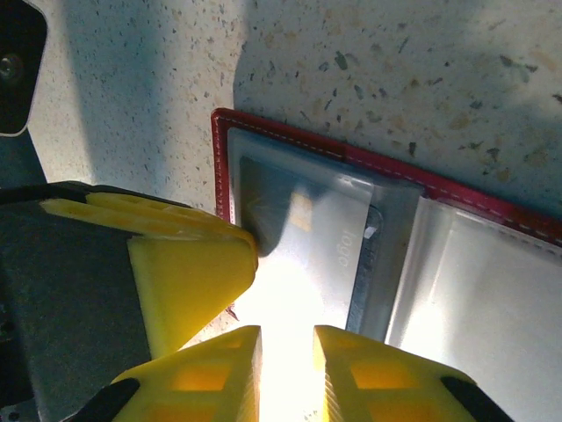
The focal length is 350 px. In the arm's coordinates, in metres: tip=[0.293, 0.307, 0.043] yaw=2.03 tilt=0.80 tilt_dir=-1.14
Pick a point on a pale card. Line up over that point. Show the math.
Pale card: at (338, 237)
Where the gripper would land: (335, 306)
Offset right in the image ≈ 0.000 m
Offset up in the image ≈ 0.025 m
Image right, in the arm's axes = (cos(yaw), sin(yaw)) = (cos(2.03), sin(2.03)) = (-0.443, 0.896)
Image up, in the arm's axes = (-sin(yaw), cos(yaw)) = (-0.896, -0.443)
Move = offset right × image right + offset up × image up = 0.000 × (-0.443, 0.896) + 0.025 × (-0.896, -0.443) = (-0.022, -0.011) m
Target = tip + move = (0.293, 0.307) + (-0.022, -0.011) = (0.271, 0.296) m
Length of the move = √((-0.022)² + (-0.011)²) = 0.025 m
Lined up to begin with (within 0.02 m)? 0.025 ≥ 0.02, so no
